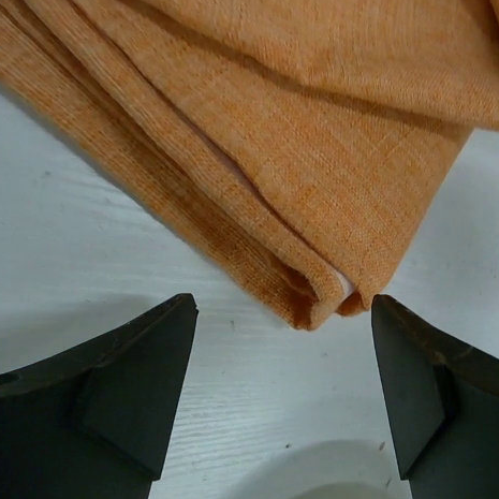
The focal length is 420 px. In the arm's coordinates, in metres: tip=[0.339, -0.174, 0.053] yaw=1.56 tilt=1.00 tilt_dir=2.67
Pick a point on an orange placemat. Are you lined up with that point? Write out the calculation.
Orange placemat: at (314, 123)
Going straight down, the gripper lands at: (237, 292)
Offset right in the picture ≈ 0.034 m
Offset up in the picture ≈ 0.076 m
Picture right, in the arm's axes = (cos(yaw), sin(yaw)) = (cos(1.56), sin(1.56)) = (0.011, 1.000)
Picture up, in the arm's axes = (-sin(yaw), cos(yaw)) = (-1.000, 0.011)
Move = offset right × picture right + offset up × picture up = 0.034 × (0.011, 1.000) + 0.076 × (-1.000, 0.011) = (-0.076, 0.035) m
New position = tip + move = (0.339, -0.174) + (-0.076, 0.035) = (0.263, -0.139) m
Distance to move = √((-0.076)² + 0.035²) = 0.084 m
Lined up (within 0.02 m)? 0.084 ≥ 0.02, so no
